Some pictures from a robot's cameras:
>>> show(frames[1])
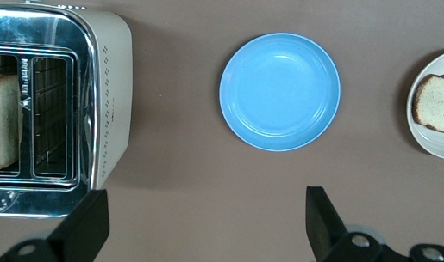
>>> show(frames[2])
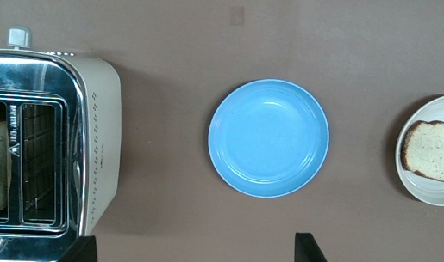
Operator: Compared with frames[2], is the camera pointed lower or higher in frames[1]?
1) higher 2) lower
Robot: 2
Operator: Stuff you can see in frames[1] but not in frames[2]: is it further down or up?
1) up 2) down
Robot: 2
